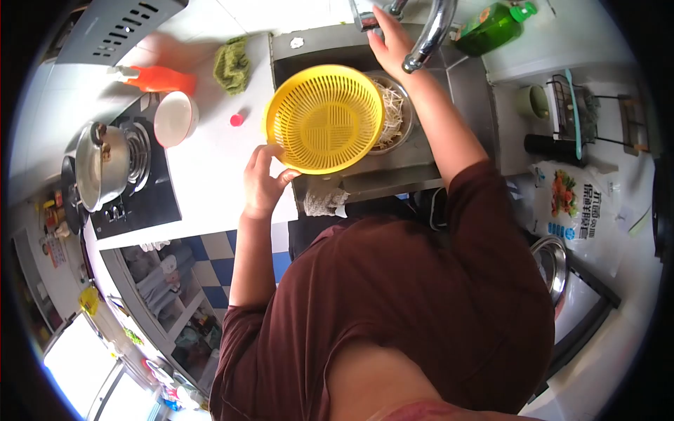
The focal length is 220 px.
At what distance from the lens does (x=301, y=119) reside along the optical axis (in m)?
0.404

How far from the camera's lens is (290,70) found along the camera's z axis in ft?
1.596

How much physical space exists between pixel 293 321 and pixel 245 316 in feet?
0.448

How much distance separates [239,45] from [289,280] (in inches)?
19.83

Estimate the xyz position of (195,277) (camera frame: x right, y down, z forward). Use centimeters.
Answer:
(-113.7, 55.5, 138.3)

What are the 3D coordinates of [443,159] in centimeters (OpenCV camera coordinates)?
(17.4, -8.1, 32.1)

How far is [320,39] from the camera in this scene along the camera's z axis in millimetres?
402

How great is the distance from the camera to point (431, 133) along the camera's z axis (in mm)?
311

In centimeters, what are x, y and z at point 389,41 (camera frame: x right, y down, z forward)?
(8.1, -26.4, 26.1)

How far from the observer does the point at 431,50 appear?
0.544 feet

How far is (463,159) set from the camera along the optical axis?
29.5cm

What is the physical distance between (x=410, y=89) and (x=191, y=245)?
157.4cm

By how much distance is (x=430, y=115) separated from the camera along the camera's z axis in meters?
0.290

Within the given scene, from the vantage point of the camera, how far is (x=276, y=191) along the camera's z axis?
1.132 feet

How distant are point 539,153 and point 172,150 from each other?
1.129m

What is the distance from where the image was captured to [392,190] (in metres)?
0.556
